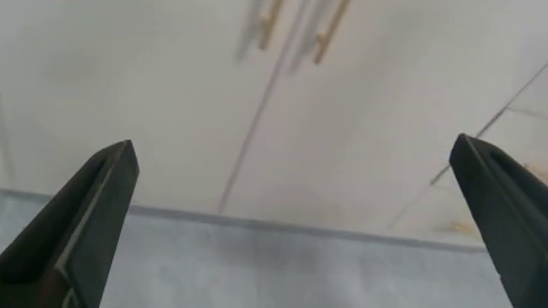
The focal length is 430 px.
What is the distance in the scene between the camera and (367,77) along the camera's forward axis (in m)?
0.61

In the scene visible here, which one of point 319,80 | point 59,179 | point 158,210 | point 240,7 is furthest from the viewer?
point 158,210

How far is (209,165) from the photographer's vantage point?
0.72 metres

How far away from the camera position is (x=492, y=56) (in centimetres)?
60.0

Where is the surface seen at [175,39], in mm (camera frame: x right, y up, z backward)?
(-122, 142, -534)

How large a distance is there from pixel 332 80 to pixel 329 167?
0.642ft

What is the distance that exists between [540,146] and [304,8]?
0.53 meters

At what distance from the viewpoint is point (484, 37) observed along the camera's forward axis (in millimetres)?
573

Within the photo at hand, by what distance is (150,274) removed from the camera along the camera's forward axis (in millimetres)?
857

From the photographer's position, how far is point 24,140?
0.64m

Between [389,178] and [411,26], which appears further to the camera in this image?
[389,178]

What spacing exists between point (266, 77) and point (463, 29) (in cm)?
26.2

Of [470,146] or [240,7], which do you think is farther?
[240,7]

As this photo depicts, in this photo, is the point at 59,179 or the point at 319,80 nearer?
the point at 319,80

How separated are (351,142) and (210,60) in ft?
0.91

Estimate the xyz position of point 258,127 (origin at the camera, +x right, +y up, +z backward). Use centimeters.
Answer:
(-2.4, 4.1, -66.3)

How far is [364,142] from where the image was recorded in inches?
28.08

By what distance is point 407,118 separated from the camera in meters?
0.68

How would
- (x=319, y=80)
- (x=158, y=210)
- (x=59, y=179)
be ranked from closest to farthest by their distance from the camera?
(x=319, y=80) < (x=59, y=179) < (x=158, y=210)

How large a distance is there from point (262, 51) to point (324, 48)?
0.08m

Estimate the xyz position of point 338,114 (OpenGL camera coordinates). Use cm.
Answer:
(9.7, 6.1, -65.7)

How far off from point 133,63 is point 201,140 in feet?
0.55

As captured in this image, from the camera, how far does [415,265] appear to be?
1.09m
